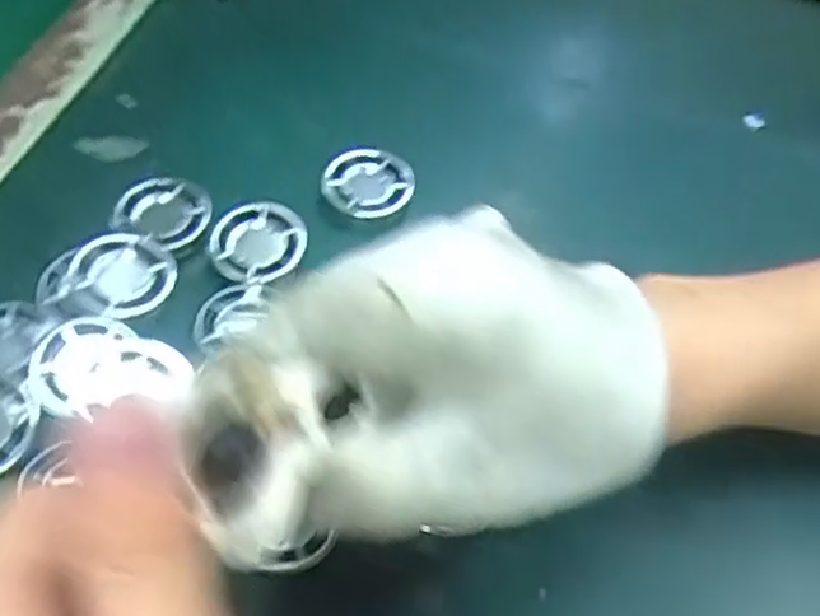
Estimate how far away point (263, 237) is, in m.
0.358
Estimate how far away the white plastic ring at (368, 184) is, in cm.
39.2
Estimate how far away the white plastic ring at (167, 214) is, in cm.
37.1
